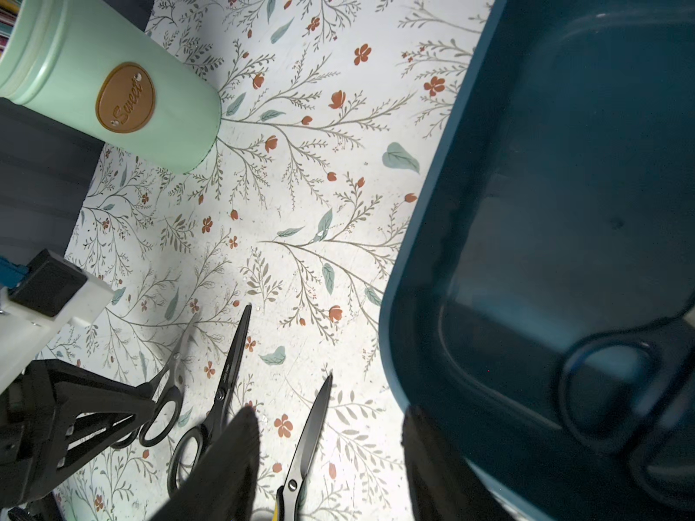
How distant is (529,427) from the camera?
163mm

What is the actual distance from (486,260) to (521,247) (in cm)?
1.9

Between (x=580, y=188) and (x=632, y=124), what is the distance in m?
0.04

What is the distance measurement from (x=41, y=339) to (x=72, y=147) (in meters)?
0.38

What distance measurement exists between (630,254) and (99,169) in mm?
587

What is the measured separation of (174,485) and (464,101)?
360mm

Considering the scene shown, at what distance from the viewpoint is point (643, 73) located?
0.16 meters

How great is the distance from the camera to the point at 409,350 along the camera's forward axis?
0.16 m

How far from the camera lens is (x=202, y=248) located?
0.30 meters

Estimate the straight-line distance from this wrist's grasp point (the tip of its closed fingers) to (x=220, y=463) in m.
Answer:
0.04

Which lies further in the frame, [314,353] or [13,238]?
[13,238]

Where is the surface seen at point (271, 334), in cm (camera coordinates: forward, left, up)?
(24.7, 6.6, -5.8)

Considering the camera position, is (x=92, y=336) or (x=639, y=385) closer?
(x=639, y=385)

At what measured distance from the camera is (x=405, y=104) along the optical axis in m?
0.22

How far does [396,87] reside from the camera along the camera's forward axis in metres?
0.23

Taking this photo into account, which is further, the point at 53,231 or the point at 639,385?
the point at 53,231

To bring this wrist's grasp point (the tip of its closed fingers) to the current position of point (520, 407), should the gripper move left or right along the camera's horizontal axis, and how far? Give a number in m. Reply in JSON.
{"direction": "right", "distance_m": 0.098}

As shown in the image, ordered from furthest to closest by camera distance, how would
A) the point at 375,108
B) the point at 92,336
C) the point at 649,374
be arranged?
the point at 92,336 > the point at 375,108 > the point at 649,374

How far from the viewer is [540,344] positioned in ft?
0.54

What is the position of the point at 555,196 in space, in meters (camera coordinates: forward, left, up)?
(0.171, -0.118, 0.034)

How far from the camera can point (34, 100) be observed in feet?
0.71

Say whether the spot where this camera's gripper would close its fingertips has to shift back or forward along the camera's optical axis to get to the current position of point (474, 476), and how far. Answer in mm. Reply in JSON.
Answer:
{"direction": "back", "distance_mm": 30}

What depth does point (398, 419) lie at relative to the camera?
195 millimetres

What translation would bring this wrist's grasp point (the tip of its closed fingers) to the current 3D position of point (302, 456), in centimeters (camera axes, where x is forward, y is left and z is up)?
(12.2, 3.1, -8.6)

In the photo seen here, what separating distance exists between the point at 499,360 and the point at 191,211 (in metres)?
0.31

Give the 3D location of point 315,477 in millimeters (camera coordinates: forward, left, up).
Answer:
(215, 24, -148)

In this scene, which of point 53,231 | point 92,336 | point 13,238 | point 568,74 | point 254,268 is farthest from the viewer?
point 53,231
